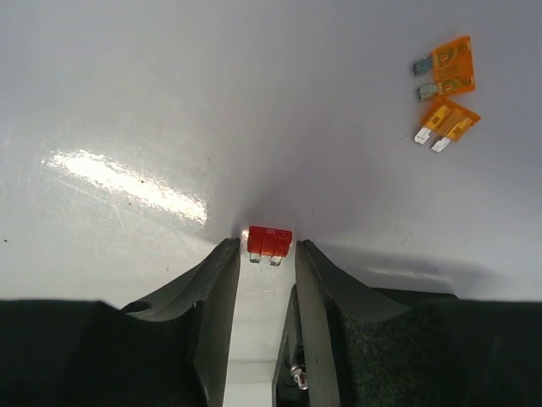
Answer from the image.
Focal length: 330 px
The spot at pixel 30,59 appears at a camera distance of 11.5 cm.
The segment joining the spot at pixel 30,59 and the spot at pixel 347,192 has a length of 12.7 cm.
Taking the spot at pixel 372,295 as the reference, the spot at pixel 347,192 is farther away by 5.7 cm.
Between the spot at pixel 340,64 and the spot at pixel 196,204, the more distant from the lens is the spot at pixel 196,204.
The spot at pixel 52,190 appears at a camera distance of 13.7 cm.
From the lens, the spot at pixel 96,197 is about 13.9 cm away.
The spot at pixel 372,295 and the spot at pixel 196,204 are 8.5 cm apart.
